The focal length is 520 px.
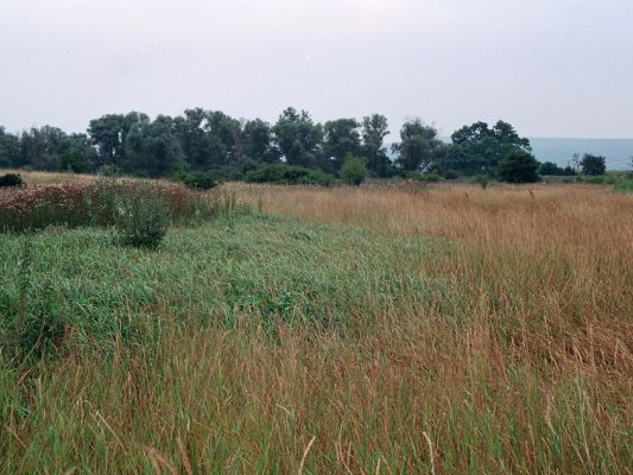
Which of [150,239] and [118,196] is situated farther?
[118,196]

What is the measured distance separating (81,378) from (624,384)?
2.72 metres

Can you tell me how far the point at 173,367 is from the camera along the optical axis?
2901 mm

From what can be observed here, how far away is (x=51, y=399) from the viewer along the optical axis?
2.38 meters

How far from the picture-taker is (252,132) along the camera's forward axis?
185 ft

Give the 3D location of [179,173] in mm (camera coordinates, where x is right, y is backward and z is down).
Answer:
(-8782, -33846, -4091)

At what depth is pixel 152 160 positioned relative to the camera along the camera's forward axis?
47.0 metres

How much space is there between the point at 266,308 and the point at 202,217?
6.73 m

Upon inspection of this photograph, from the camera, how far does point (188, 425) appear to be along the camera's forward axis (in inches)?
73.5

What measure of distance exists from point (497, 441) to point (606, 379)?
3.78ft

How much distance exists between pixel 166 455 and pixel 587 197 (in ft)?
45.1

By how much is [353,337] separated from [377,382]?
3.33 feet

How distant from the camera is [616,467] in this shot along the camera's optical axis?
168 centimetres

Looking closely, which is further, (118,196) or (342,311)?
(118,196)

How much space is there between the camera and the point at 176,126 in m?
55.8

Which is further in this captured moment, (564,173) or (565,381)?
(564,173)

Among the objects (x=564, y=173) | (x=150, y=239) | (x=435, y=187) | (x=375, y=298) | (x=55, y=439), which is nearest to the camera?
(x=55, y=439)

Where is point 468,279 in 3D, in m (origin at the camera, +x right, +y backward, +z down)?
(1.48, -5.04, 0.41)

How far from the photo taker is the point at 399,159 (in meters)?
59.3

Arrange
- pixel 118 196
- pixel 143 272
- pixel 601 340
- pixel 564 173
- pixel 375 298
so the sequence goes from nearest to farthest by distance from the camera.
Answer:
1. pixel 601 340
2. pixel 375 298
3. pixel 143 272
4. pixel 118 196
5. pixel 564 173

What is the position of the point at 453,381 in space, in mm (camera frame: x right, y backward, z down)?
(620, -2355, 654)

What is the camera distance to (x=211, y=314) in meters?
3.81

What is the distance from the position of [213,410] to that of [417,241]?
18.8 ft
